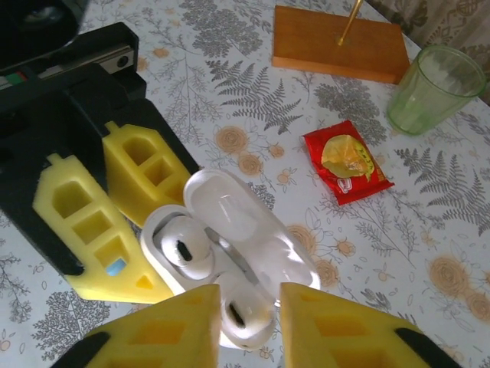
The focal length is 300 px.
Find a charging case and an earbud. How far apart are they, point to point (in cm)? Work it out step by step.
Charging case: at (257, 256), depth ~ 10.5 cm
Earbud: at (182, 241), depth ~ 9.8 cm
Difference in the image plane ~ 2.6 cm
Depth difference = 10.5 - 9.8 = 0.7 cm
Straight-line distance = sqrt(difference in the image plane**2 + depth difference**2) = sqrt(2.6**2 + 0.7**2) = 2.7 cm
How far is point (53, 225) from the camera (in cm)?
9.2
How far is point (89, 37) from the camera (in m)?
0.119
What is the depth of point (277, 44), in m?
0.436
